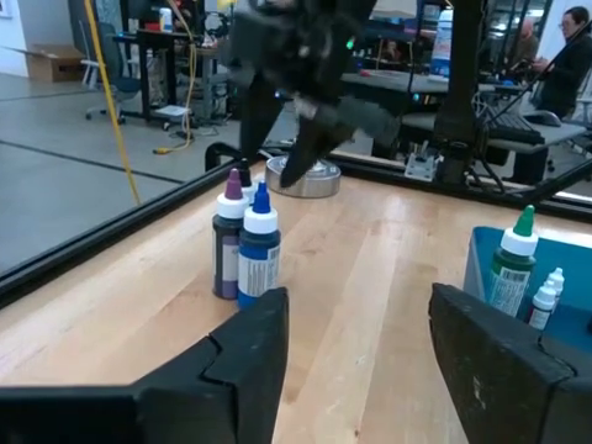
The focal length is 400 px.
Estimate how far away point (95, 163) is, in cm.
286.7
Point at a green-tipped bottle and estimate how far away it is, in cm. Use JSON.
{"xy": [514, 254], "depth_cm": 32.6}
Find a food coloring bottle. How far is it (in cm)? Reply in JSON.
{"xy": [232, 202], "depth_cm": 33.6}
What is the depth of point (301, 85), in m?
0.307
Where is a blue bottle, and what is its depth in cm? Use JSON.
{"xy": [259, 238], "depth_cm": 32.1}
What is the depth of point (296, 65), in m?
0.297
